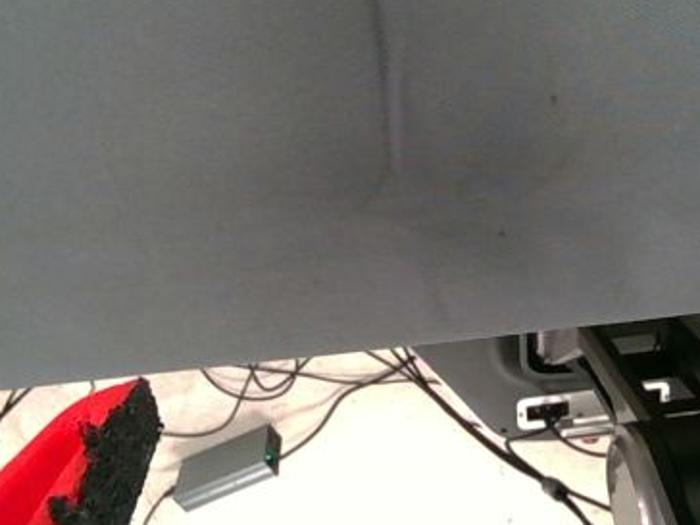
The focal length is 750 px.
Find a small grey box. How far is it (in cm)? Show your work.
Pixel: (243, 460)
Edge pixels: (176, 488), (279, 446)
Span in the image = sqrt((279 - 176)^2 + (488 - 446)^2) = 111 px
Physical span ≈ 21.9 cm
Distance = focal length * physical span / span in the image = 750 * 21.9 / 111 = 148.0 cm
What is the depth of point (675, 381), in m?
0.79
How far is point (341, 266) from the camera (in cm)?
23.9
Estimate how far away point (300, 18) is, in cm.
19.8
